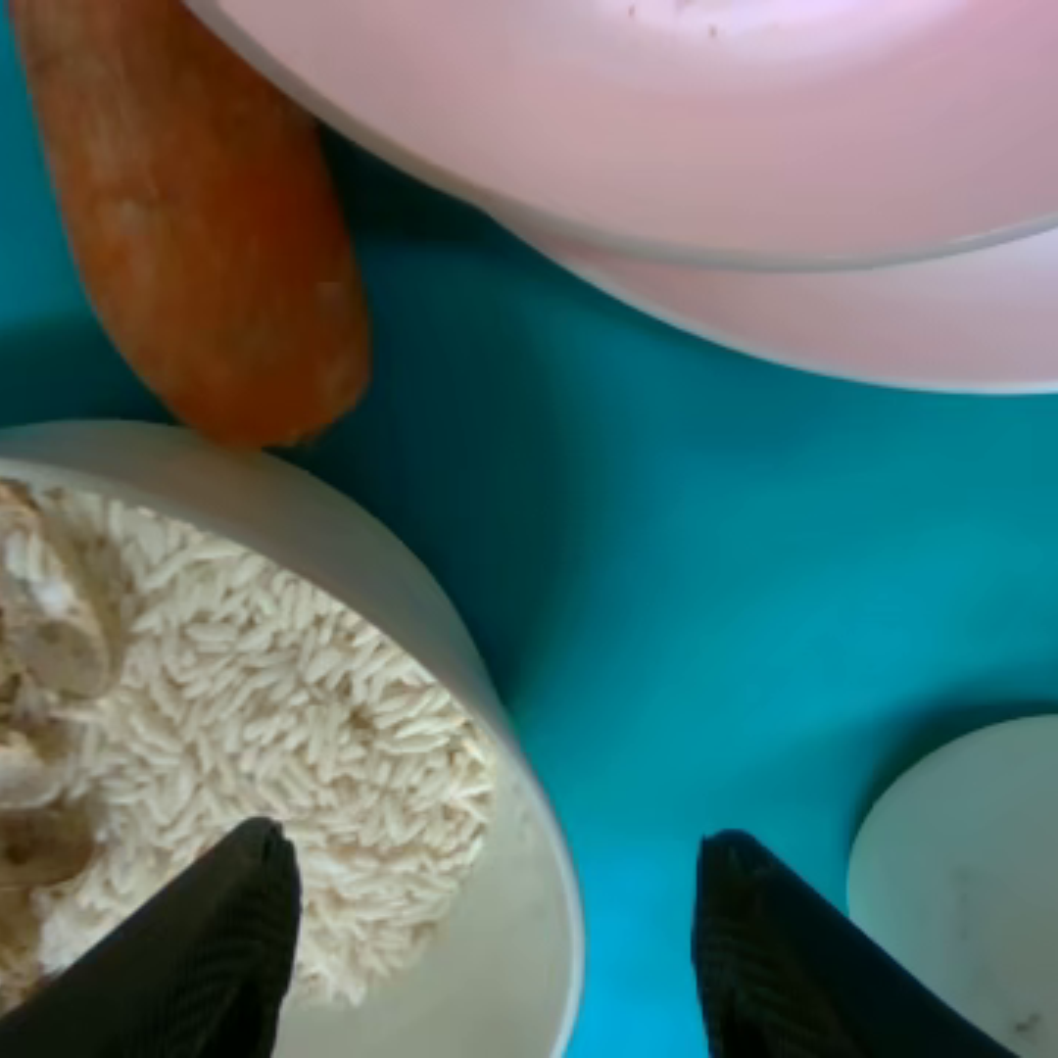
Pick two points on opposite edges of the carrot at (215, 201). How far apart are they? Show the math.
True size ≈ 2.6 cm
Opposite edges: (73, 245), (325, 168)
Apparent size = sqrt((325 - 73)^2 + (245 - 168)^2) = 264 px
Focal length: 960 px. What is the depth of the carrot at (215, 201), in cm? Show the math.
Depth = focal length * true size / apparent size = 960 * 2.6 / 264 = 9.5 cm
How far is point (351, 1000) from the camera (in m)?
0.146
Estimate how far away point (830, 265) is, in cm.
7.1
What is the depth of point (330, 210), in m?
0.101
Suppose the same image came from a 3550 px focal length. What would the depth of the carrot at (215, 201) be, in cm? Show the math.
Depth = focal length * true size / apparent size = 3550 * 2.6 / 264 = 35.0 cm
